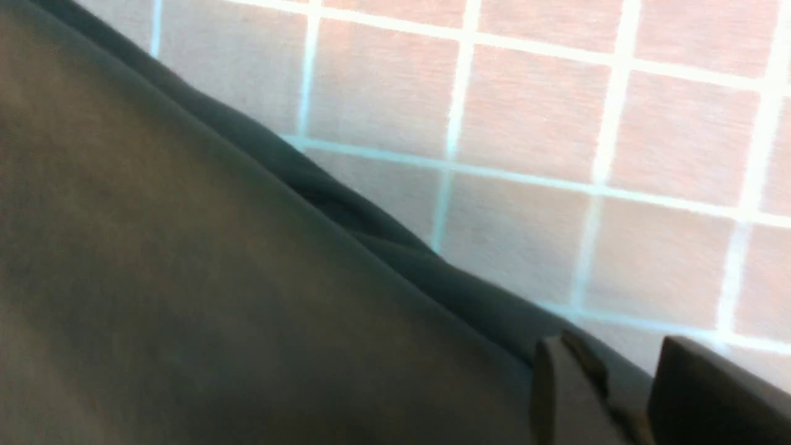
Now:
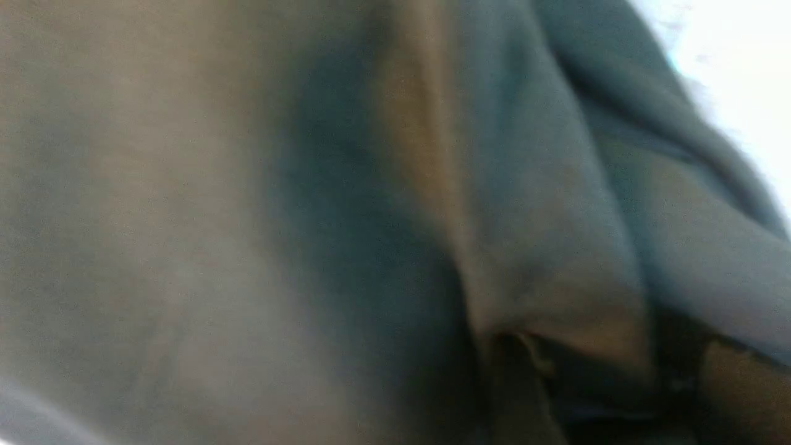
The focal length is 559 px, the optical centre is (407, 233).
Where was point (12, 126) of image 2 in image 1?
out of view
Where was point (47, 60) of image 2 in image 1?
out of view
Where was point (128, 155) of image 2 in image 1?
out of view
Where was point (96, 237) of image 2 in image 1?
out of view
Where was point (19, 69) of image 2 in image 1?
out of view
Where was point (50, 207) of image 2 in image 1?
out of view
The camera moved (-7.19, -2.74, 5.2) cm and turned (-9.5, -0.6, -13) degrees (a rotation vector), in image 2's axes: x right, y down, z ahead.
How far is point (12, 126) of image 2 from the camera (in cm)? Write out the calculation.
Same point in image 1: out of view, so can't triangulate
Depth ≈ 12.7 cm
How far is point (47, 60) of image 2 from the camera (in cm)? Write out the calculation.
Same point in image 1: out of view, so can't triangulate
Depth ≈ 12.3 cm
